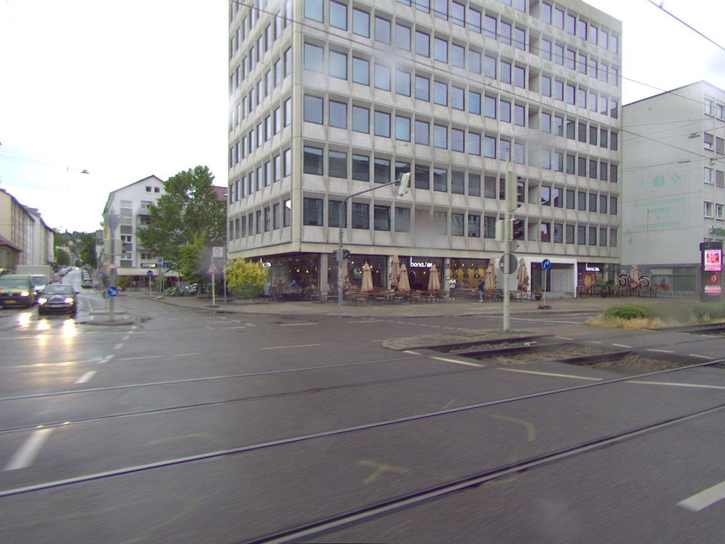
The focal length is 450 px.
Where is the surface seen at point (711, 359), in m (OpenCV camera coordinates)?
(6.56, 1.58, 8.71)

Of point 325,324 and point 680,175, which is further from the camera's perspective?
point 680,175

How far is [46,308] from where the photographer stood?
841 inches

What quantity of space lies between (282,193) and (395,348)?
23.1m

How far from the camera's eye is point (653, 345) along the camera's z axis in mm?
9995

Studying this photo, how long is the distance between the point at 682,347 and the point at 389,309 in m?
14.0

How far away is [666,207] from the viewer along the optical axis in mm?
45980

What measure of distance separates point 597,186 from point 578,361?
151 ft

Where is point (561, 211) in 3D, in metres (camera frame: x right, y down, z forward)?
(19.25, -5.65, 44.39)

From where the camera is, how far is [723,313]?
18966 millimetres

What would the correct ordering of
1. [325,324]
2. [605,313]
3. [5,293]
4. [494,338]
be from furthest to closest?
[5,293], [605,313], [325,324], [494,338]

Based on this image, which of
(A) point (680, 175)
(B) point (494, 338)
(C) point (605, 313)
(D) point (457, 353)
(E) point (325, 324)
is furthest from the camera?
(A) point (680, 175)

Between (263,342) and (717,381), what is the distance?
7.96m

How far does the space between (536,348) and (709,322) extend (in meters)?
9.95

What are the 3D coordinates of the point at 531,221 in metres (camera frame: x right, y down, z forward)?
(15.86, -4.59, 42.89)

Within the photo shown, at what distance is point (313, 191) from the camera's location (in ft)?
97.7

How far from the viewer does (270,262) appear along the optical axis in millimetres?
36541

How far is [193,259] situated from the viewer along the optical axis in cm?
3781

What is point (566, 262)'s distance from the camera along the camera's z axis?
131 feet

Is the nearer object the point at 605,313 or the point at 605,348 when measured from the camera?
the point at 605,348

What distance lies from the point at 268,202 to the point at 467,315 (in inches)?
736

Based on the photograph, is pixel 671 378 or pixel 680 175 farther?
pixel 680 175

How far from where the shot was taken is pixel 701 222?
44520 millimetres
